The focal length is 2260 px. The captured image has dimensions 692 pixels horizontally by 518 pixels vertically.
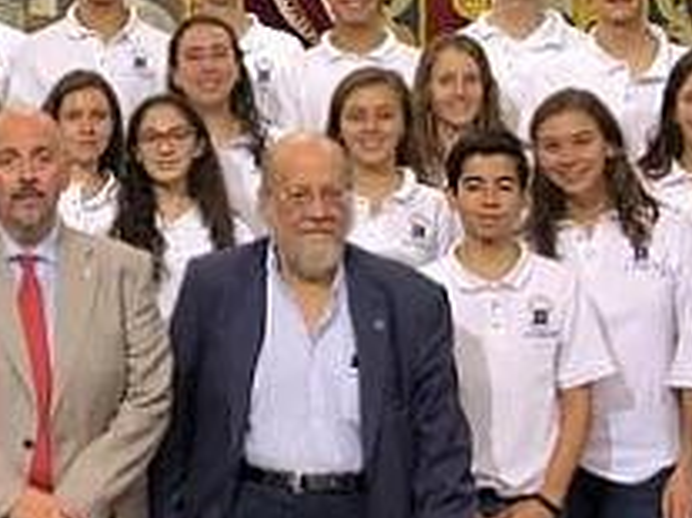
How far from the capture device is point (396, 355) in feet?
13.3

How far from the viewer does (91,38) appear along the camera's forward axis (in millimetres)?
5764

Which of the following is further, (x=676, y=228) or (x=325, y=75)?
(x=325, y=75)

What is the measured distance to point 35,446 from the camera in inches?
156

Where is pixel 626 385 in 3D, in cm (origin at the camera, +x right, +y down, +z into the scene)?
(54, 25, 448)

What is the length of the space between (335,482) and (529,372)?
1.72ft

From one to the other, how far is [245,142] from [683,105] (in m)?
1.02

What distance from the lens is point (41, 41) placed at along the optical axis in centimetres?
576

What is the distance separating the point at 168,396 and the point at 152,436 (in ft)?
0.29

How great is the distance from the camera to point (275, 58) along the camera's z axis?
230 inches

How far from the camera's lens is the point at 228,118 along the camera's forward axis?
524 cm

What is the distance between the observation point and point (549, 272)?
14.4 feet

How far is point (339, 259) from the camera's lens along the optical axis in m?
4.07

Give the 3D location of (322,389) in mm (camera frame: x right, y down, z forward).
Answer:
(-43, 231, 4031)

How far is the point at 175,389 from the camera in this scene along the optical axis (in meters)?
4.08

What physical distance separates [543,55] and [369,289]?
1709 mm

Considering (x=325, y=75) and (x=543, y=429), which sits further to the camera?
(x=325, y=75)

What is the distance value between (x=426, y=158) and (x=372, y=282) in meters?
0.98

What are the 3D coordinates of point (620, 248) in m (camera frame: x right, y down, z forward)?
(0.54, -0.02, 4.57)

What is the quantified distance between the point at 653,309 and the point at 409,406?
2.30 ft
